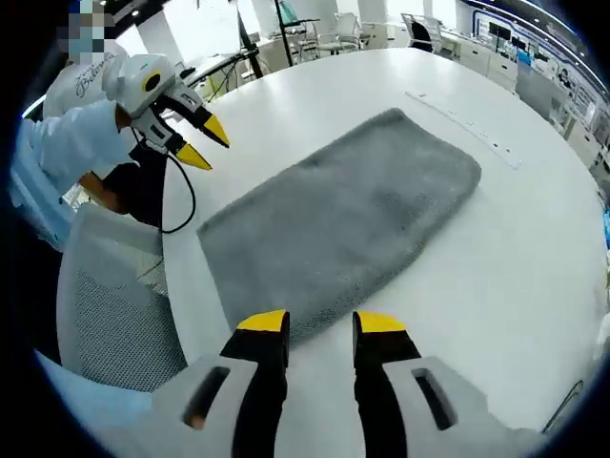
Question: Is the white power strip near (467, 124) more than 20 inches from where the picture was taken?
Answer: No.

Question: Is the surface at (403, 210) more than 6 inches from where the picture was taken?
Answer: Yes.

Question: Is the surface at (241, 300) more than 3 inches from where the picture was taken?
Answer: Yes.

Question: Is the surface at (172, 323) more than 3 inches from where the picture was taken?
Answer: Yes.

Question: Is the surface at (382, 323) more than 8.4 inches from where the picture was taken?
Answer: No.

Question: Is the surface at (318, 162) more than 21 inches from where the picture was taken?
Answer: No.

